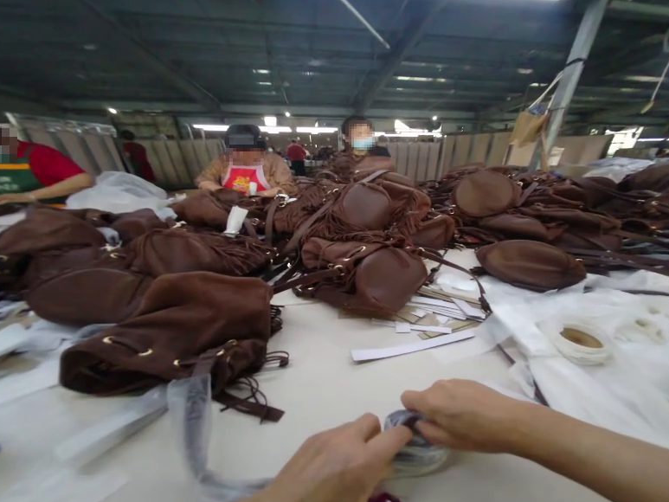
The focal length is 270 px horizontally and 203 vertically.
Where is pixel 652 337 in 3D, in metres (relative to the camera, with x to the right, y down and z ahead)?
(0.507, 0.184, 0.374)

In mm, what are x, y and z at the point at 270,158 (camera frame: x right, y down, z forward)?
(-374, -749, 1738)

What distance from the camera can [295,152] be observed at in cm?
757.3

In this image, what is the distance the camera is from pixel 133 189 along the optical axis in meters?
1.400

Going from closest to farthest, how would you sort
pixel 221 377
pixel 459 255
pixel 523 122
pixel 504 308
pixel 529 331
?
pixel 221 377 → pixel 529 331 → pixel 504 308 → pixel 459 255 → pixel 523 122

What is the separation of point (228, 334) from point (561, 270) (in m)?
0.668

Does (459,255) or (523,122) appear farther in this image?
(523,122)

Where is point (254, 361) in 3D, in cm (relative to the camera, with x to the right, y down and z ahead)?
(-11.1, 21.1, 40.3)

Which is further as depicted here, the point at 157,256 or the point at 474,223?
the point at 474,223

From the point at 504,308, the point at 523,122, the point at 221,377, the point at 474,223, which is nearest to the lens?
the point at 221,377

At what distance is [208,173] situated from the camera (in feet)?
5.640

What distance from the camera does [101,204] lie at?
118.3 centimetres

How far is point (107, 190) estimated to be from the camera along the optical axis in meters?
1.299

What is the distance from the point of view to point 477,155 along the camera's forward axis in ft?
9.032

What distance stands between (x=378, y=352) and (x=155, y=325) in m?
0.323

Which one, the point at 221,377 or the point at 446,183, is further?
the point at 446,183

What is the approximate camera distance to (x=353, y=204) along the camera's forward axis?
586 millimetres

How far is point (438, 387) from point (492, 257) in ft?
1.415

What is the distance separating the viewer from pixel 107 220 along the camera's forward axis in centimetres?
84.7

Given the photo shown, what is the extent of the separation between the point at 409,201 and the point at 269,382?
0.599 meters

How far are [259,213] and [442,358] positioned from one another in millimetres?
679

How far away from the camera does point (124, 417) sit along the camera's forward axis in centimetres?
33.1

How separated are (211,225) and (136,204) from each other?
2.343ft
